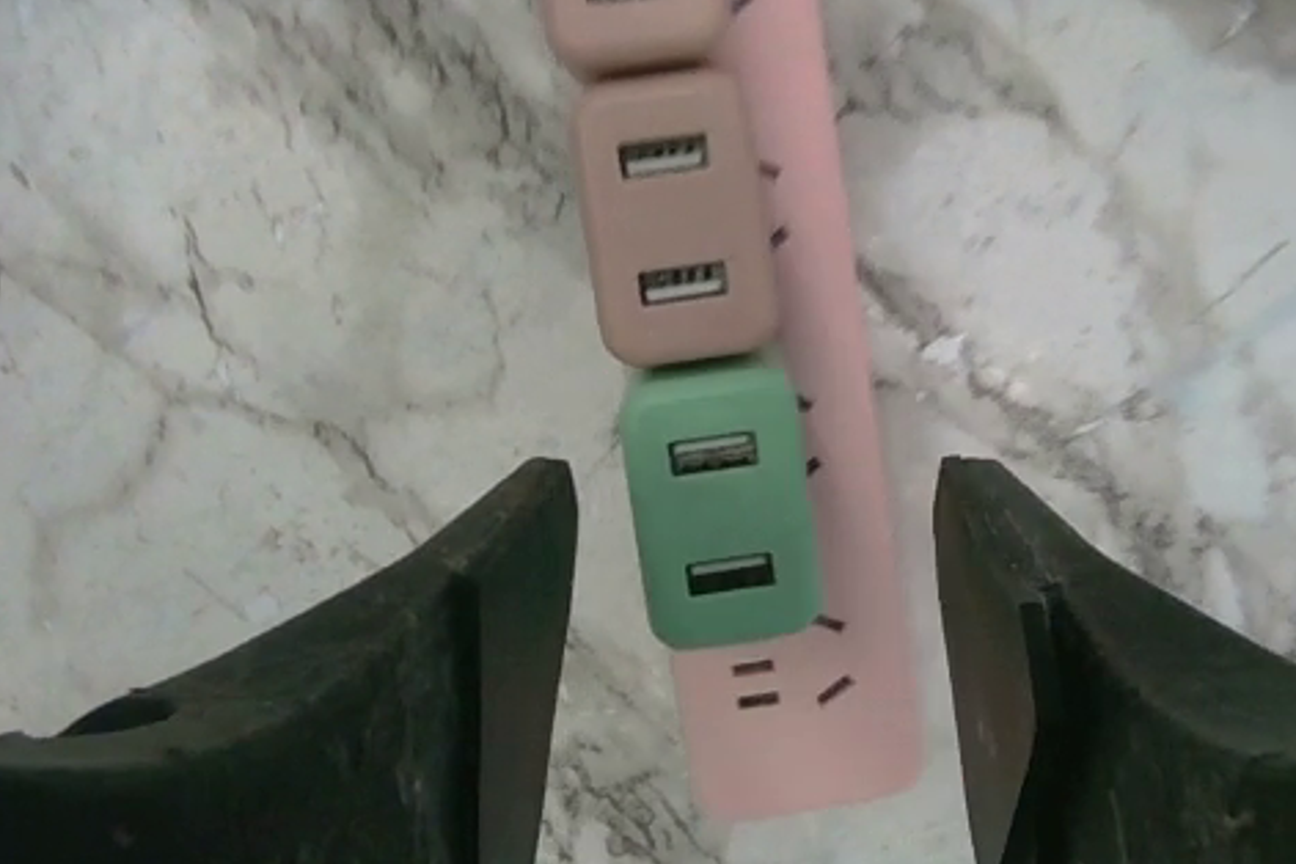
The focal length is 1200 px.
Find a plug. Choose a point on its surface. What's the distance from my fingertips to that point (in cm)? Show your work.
Where the fingertips would meet: pixel (760, 480), depth ≈ 14.9 cm
Plug: pixel (714, 436), depth ≈ 17.0 cm
Forward = object depth - fingertip depth = 17.0 - 14.9 = 2.1 cm
Right of the fingertips ≈ -0.8 cm
Down from the fingertips ≈ -0.4 cm
Total distance = √(forward² + right² + down²) = √(2.1² + (-0.8)² + (-0.4)²) = 2.3 cm
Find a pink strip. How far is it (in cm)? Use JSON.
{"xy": [802, 752], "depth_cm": 22.3}
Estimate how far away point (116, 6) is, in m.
0.229
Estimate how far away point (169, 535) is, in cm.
23.9
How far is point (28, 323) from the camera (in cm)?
23.4
